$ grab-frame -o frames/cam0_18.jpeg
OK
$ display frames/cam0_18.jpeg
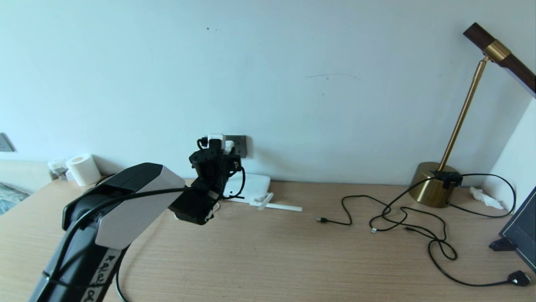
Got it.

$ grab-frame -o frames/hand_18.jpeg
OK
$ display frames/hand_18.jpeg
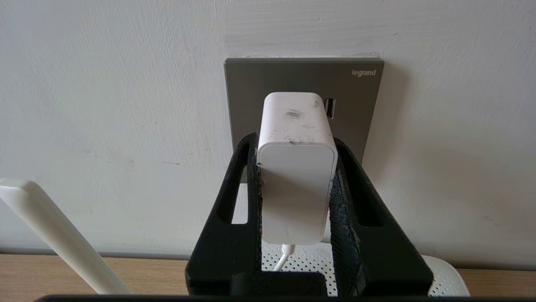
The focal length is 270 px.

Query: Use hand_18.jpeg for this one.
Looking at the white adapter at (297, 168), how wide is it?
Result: 28 mm.
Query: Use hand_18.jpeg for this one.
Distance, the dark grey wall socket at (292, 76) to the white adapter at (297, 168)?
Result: 62 mm.
